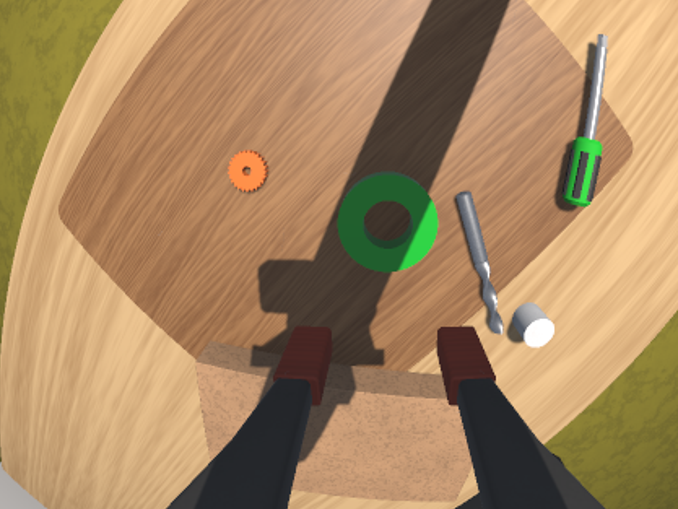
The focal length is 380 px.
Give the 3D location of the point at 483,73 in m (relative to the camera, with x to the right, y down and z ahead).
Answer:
(0.094, -0.120, 0.220)

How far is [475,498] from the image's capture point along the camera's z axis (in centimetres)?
104.1

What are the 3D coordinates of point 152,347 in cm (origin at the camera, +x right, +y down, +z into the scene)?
(-17.4, 8.6, 31.7)

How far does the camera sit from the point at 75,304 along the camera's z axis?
0.314 meters

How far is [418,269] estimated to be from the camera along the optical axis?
0.268 metres

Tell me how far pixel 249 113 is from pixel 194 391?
0.824ft

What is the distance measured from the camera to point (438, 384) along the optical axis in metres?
0.283

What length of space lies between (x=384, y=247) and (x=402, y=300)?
0.052m

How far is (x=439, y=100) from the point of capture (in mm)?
229

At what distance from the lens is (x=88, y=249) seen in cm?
29.1

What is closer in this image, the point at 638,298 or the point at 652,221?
the point at 652,221

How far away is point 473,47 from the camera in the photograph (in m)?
0.214

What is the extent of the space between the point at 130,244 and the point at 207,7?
193mm

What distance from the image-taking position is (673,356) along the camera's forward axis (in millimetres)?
1148

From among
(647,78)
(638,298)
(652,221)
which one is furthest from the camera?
(638,298)

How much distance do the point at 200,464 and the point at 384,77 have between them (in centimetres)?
42.2

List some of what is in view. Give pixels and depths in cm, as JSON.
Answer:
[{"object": "cap", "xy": [532, 324], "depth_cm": 24.6}, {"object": "gear", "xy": [256, 168], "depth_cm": 24.8}, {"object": "screwdriver", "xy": [586, 147], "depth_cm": 20.8}, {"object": "box", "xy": [352, 426], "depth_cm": 28.0}]
